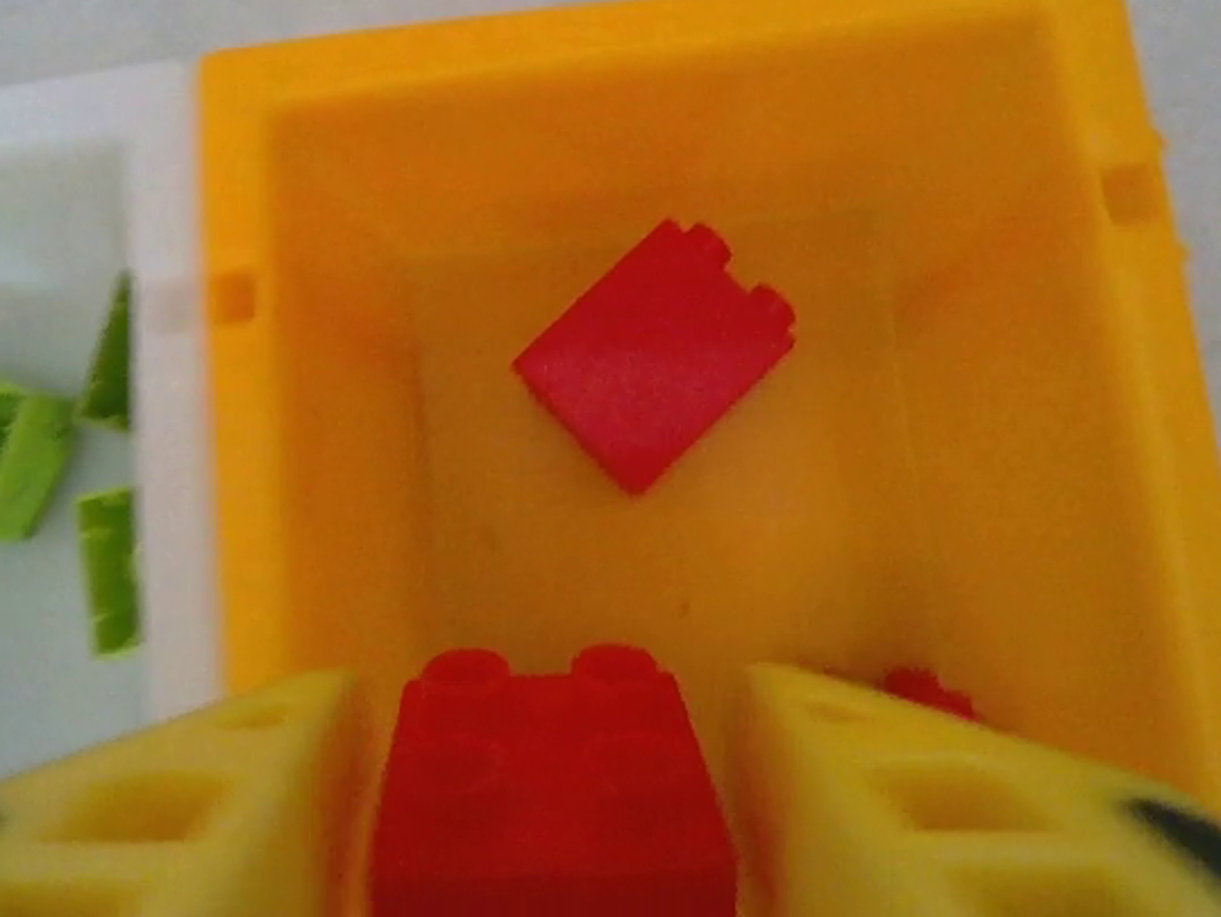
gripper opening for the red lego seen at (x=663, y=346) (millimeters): 38
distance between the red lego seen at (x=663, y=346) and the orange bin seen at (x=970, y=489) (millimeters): 59
